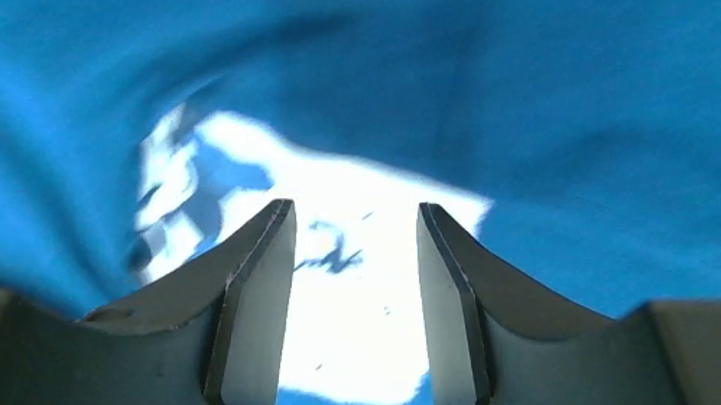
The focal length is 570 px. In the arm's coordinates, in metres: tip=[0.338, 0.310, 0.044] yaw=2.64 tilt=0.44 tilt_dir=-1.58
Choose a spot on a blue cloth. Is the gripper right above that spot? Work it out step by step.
Blue cloth: pixel (568, 28)
Where the gripper would land: (372, 165)
Offset right in the image ≈ 0.049 m
Offset up in the image ≈ 0.046 m
Image right, in the arm's axes = (cos(yaw), sin(yaw)) = (cos(2.64), sin(2.64)) = (-0.877, 0.481)
Image up, in the arm's axes = (-sin(yaw), cos(yaw)) = (-0.481, -0.877)
Move = offset right × image right + offset up × image up = 0.049 × (-0.877, 0.481) + 0.046 × (-0.481, -0.877) = (-0.065, -0.017) m
Goal = tip + move = (0.338, 0.310) + (-0.065, -0.017) = (0.273, 0.293) m
Length of the move = √((-0.065)² + (-0.017)²) = 0.067 m
Lined up (within 0.02 m)? 0.067 ≥ 0.02, so no
